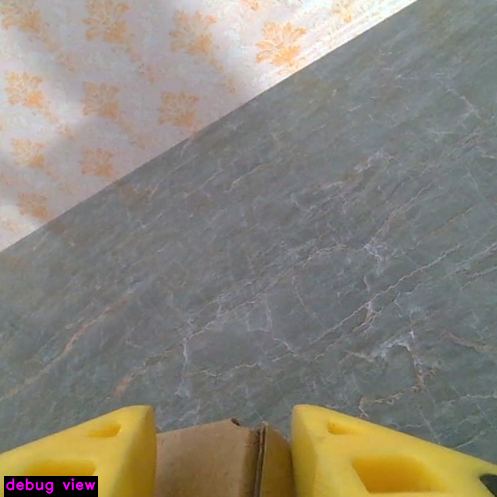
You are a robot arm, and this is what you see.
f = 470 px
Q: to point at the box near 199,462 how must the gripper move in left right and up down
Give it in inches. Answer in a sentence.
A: To center the box near 199,462 on the tool axis, the gripper moves 0.2 inches left and 0.4 inches down.
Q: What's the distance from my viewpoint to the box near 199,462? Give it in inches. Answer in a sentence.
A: By my estimate, the box near 199,462 is 3.8 inches from the camera.
